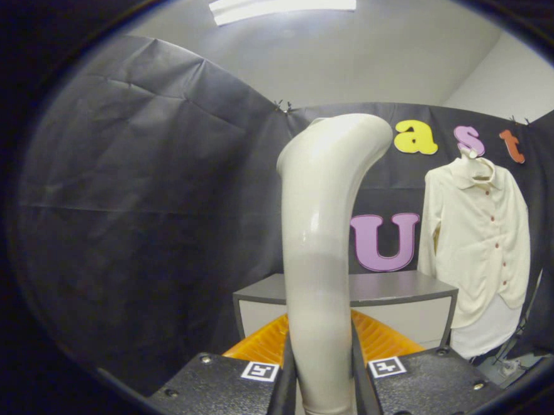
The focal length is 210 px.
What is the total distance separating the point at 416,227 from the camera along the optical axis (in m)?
0.735

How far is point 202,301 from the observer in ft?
1.685

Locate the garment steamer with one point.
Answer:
[319, 240]

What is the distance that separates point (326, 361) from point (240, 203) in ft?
2.153

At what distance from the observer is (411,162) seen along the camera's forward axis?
2.643 feet

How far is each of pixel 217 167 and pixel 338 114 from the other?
77.7 centimetres

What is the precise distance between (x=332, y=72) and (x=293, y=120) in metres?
1.501

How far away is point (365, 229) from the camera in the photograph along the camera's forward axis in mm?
840

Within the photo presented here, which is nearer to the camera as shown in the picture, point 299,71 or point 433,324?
point 433,324

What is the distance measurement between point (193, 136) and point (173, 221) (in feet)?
0.930

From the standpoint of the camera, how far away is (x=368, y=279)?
51.8cm

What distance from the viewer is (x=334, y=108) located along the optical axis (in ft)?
3.374

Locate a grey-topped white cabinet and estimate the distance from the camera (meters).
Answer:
[400,290], 0.360 meters

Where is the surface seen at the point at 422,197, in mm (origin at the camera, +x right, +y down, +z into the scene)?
(639, -65, 755)

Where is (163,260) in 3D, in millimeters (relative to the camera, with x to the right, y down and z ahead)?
(-291, 139, 445)

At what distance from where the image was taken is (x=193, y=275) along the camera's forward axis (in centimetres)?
51.1

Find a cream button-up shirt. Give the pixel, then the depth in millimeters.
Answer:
(479, 237), 376 millimeters

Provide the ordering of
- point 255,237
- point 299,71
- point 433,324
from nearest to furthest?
point 433,324
point 255,237
point 299,71

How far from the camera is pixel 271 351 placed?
82 millimetres

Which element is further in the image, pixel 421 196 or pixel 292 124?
pixel 292 124
